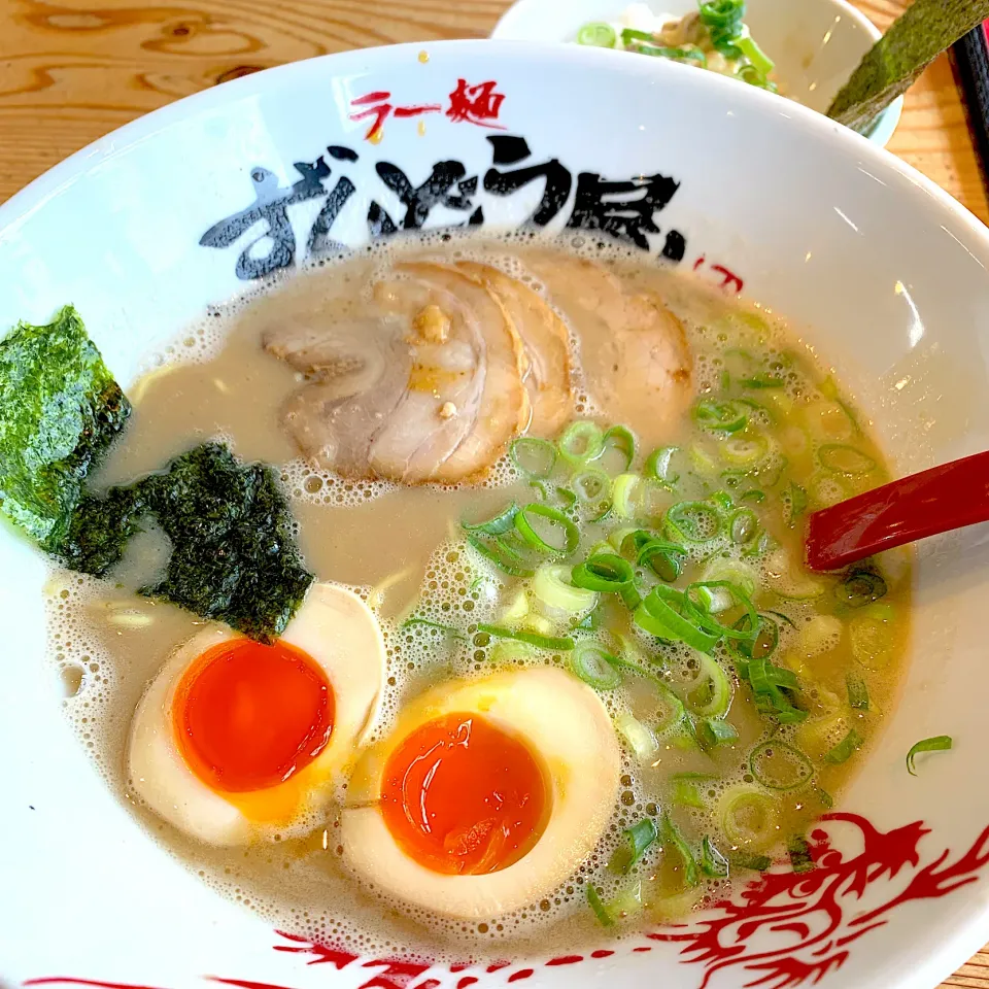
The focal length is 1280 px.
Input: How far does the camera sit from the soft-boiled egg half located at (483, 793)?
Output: 23.8 cm.
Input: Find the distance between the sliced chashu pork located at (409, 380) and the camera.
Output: 27.7 cm.
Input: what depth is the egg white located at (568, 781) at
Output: 23.8 cm.
